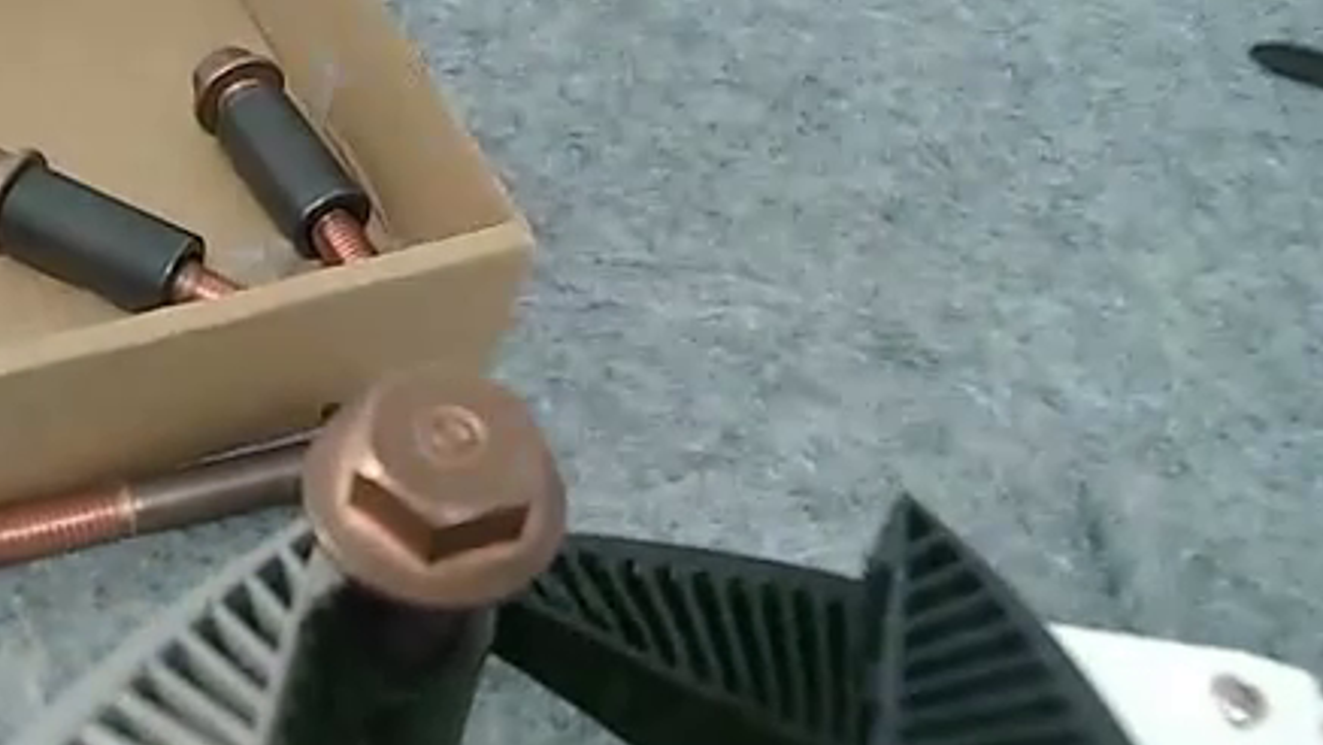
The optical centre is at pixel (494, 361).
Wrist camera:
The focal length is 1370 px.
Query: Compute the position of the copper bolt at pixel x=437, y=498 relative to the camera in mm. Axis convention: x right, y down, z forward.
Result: -5, 10, 109
